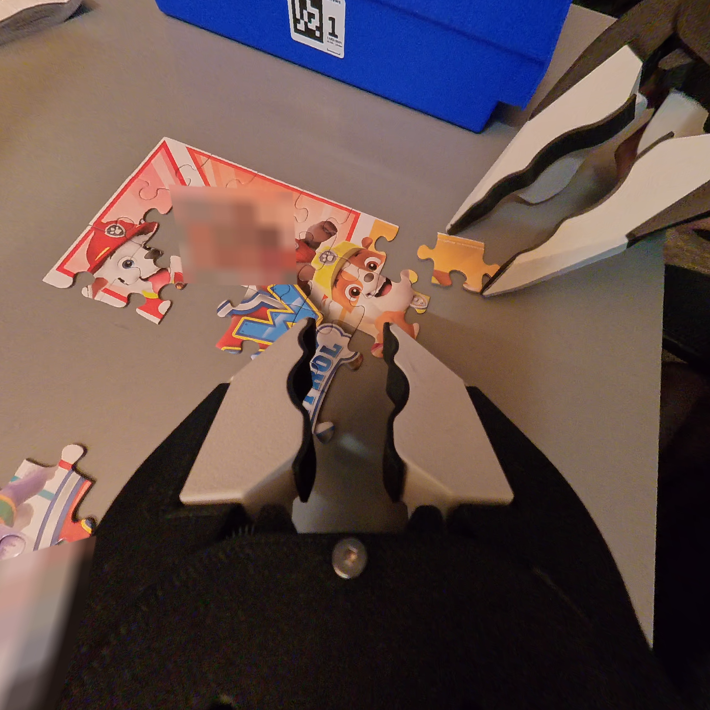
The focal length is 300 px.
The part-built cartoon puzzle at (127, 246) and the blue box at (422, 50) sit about 218 mm from each other.
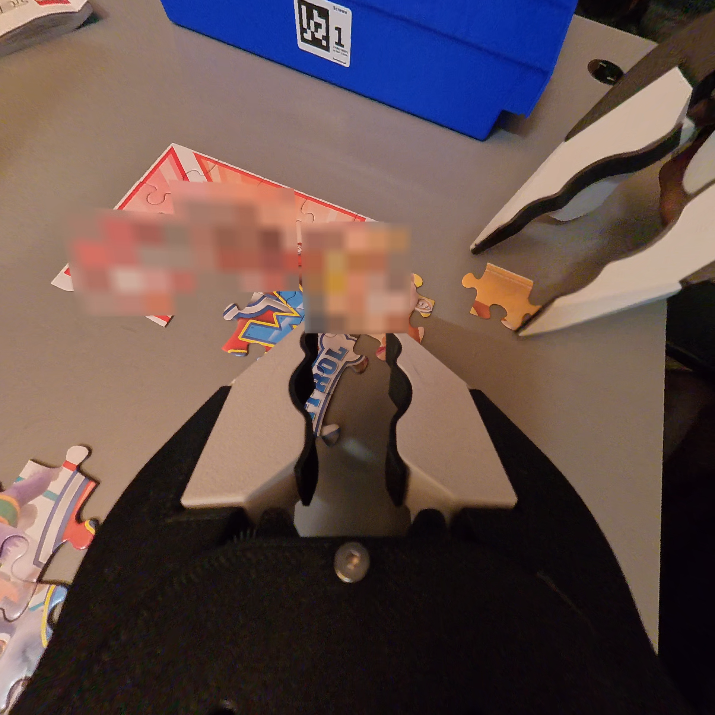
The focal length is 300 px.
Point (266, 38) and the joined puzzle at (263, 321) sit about 220 mm from each other.
